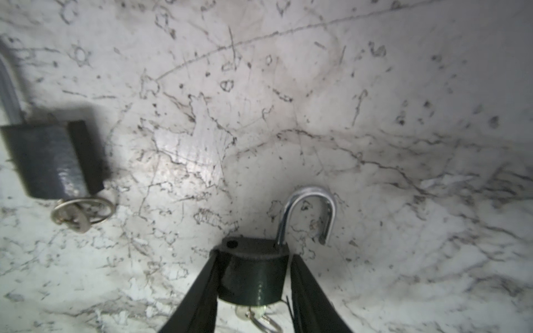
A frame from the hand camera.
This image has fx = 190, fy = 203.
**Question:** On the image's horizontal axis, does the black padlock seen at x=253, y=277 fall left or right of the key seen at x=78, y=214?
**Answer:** right

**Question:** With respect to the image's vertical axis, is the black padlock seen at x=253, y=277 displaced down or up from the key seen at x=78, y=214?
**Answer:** down

